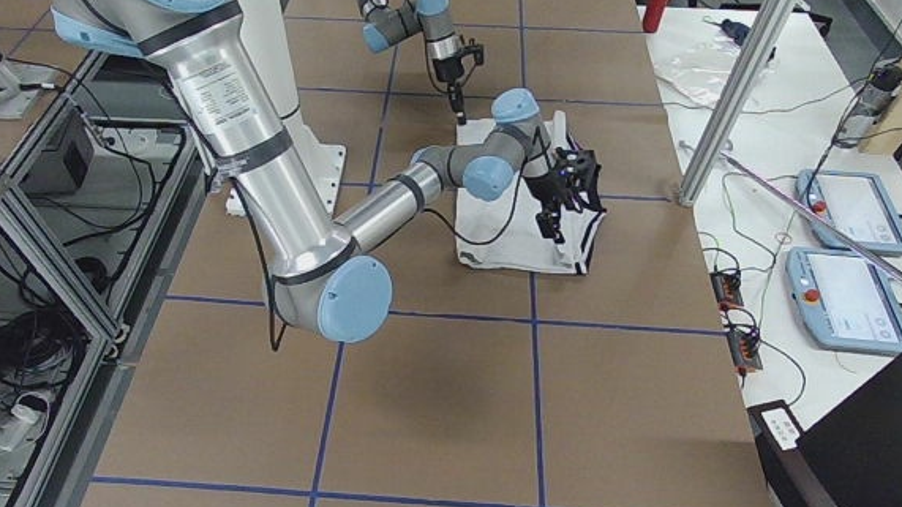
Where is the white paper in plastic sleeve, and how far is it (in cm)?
(695, 63), 197.7 cm
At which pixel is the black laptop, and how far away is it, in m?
(850, 490), 0.929 m
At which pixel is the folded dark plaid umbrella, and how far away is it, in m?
(729, 26), 2.081 m
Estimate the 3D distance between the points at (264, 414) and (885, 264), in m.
1.50
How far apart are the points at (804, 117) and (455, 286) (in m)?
1.36
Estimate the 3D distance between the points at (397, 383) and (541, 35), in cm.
137.5
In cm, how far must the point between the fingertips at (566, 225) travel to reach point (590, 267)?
14.4
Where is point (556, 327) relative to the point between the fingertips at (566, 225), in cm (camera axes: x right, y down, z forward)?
-1.9, 21.6, 0.4
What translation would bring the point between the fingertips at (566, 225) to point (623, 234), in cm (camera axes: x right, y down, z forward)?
17.6, -0.8, 16.7
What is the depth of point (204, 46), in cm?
59.3
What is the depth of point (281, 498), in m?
1.02
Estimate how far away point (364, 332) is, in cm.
78.1
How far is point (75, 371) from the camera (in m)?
1.99
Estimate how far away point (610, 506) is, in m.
1.01
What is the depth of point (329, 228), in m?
0.74
